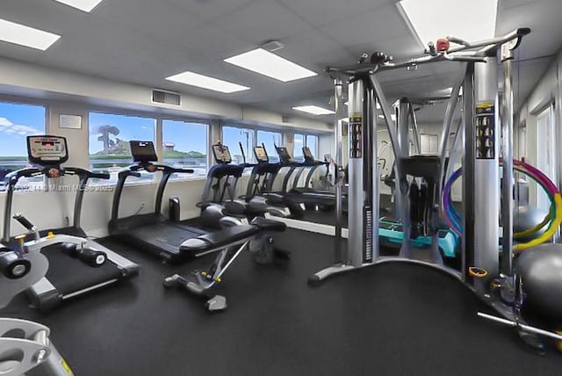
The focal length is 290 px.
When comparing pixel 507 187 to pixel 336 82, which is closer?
pixel 507 187

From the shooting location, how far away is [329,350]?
1.79 meters

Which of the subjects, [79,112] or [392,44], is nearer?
[392,44]

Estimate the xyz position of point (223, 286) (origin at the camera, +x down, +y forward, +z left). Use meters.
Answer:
(0.92, 2.68, 0.54)

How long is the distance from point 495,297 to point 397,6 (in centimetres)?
243

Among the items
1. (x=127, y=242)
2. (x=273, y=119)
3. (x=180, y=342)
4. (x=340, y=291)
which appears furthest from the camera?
(x=273, y=119)

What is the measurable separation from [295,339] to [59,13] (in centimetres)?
314

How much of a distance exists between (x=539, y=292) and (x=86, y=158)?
5.64 m

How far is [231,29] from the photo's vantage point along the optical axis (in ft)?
8.81

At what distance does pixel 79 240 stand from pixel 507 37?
129 inches

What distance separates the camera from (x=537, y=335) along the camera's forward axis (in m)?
1.86

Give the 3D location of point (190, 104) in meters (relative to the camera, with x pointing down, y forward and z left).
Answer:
(-1.54, 5.27, 1.65)

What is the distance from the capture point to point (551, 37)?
285cm

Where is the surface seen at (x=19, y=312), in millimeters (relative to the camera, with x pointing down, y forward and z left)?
(991, 2287, 2084)

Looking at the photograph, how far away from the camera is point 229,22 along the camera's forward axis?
256 cm

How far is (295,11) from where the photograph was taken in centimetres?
238

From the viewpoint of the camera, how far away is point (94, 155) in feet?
15.4

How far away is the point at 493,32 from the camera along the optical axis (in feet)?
9.25

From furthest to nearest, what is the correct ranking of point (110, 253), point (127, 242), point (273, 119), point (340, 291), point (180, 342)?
point (273, 119)
point (127, 242)
point (110, 253)
point (340, 291)
point (180, 342)

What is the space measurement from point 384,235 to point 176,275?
8.48ft

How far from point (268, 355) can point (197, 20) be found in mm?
2684

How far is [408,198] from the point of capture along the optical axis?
3.38 m
